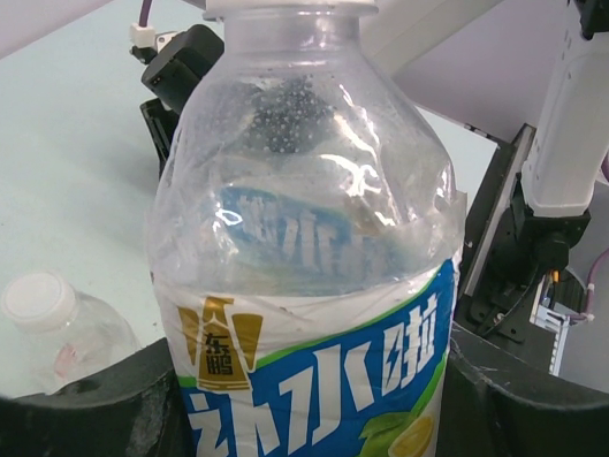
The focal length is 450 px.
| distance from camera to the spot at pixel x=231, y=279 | 3 inches |
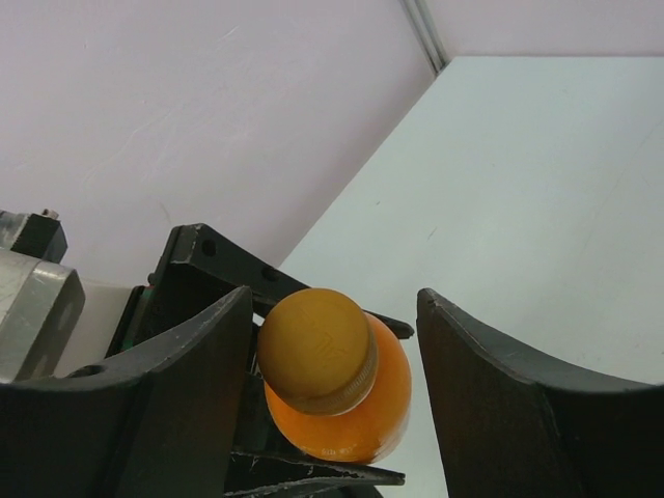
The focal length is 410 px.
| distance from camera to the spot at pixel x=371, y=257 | 26 inches |
